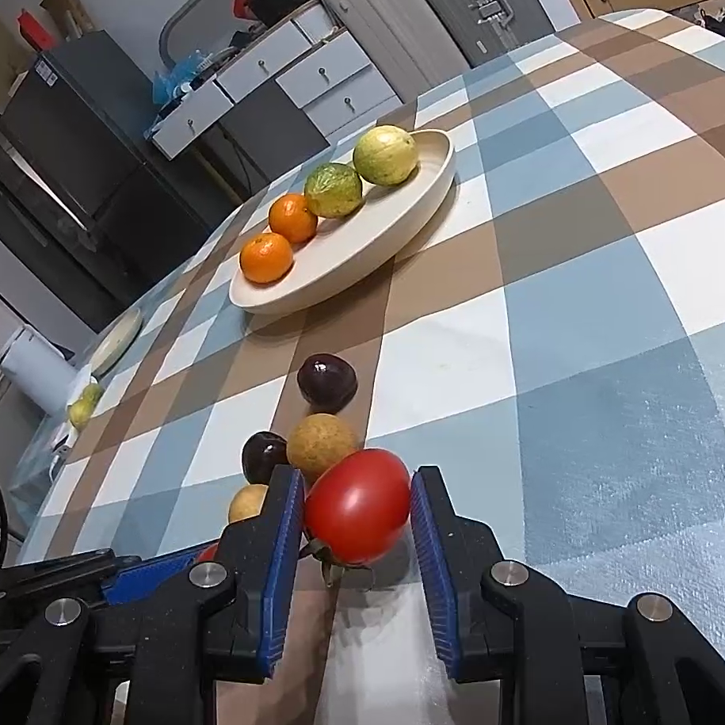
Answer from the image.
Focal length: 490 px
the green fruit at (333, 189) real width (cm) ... 4.4
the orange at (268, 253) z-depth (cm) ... 36.2
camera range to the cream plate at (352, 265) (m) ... 0.264
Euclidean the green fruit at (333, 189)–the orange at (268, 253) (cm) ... 7.0
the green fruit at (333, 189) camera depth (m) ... 0.353
